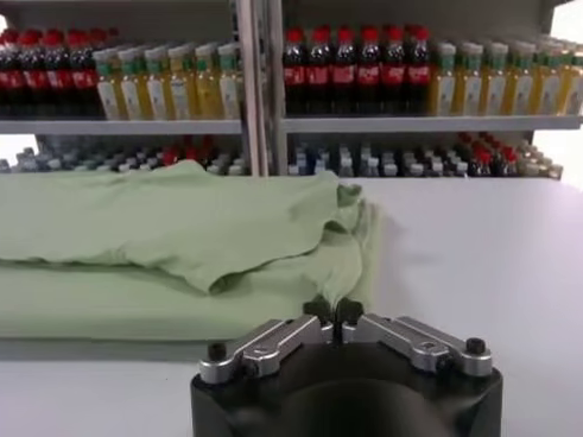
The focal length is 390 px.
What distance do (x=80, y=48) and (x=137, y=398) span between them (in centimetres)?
123.4

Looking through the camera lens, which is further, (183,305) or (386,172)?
(386,172)

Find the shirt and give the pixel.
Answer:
[118,239]

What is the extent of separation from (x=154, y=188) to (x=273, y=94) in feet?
2.412

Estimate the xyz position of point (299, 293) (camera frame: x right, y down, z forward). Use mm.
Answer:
(6, 52, 271)

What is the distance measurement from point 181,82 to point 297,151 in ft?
1.378

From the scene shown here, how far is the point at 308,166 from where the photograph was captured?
4.179 ft

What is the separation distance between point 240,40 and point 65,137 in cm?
88.0

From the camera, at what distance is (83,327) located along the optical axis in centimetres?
25.2

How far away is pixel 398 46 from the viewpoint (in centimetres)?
105.9

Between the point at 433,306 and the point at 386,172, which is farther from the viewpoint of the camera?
the point at 386,172

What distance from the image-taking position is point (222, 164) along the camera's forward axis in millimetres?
1295

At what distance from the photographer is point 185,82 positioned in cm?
115.1

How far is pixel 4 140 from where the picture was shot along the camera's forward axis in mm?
1971

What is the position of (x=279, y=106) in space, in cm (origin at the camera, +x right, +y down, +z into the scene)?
(-3.2, -32.1, 113.6)

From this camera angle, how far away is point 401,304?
25.8cm

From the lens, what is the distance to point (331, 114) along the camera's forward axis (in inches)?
45.28

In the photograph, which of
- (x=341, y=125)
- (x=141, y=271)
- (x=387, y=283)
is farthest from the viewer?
(x=341, y=125)
